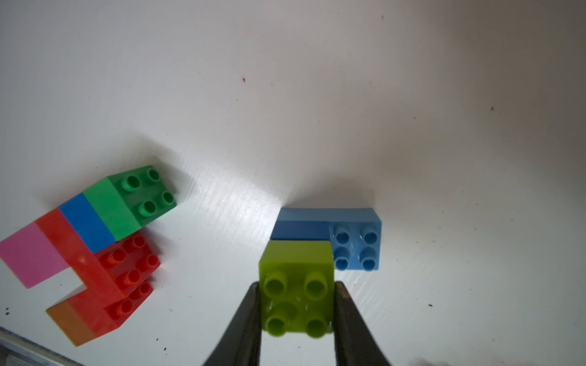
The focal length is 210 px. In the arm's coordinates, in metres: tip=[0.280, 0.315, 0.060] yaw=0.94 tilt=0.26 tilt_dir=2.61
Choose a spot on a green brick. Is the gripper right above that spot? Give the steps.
Green brick: at (296, 266)
Going straight down, the gripper lands at: (297, 297)
Error right in the image ≈ 0.000 m
Error up in the image ≈ 0.021 m
Image right, in the arm's axes = (cos(yaw), sin(yaw)) = (cos(0.94), sin(0.94)) = (0.590, 0.808)
Image up, in the arm's axes = (-sin(yaw), cos(yaw)) = (-0.808, 0.590)
Move = error right × image right + error up × image up = 0.000 × (0.590, 0.808) + 0.021 × (-0.808, 0.590) = (-0.017, 0.012) m
Target = tip + move = (0.280, 0.315) + (-0.017, 0.012) = (0.263, 0.327) m
Length of the move = √((-0.017)² + 0.012²) = 0.021 m
Lined up (within 0.02 m)? 0.021 ≥ 0.02, so no
